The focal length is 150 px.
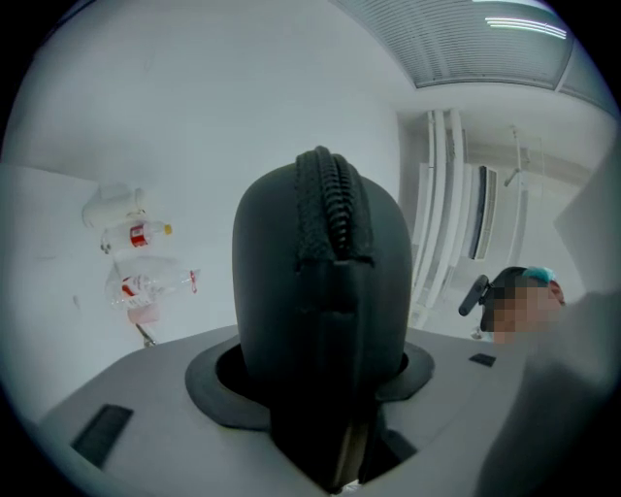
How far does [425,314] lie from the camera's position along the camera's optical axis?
4.554 ft

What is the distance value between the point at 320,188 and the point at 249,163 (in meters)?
0.53

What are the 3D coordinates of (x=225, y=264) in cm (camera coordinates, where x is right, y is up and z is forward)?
(-31.0, -5.8, 48.6)

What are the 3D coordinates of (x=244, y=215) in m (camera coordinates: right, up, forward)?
(-0.029, 0.014, 0.059)

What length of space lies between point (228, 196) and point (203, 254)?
0.704 feet

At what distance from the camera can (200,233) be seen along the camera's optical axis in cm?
41.0

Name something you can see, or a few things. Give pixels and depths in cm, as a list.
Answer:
- zipper (331, 200): 5.1 cm
- case (320, 282): 4.8 cm

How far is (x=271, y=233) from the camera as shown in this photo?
52 millimetres

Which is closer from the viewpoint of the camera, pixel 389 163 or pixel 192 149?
pixel 192 149

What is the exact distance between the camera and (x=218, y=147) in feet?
1.20

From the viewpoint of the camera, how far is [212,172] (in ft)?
1.25

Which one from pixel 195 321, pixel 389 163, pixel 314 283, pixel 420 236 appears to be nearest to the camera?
pixel 314 283

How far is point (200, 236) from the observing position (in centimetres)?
41.2

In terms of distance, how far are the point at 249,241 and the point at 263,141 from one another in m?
0.57

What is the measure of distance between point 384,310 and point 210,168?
0.55 m

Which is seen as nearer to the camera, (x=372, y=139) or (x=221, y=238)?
(x=221, y=238)

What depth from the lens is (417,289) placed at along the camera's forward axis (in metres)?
1.43

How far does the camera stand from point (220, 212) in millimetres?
435
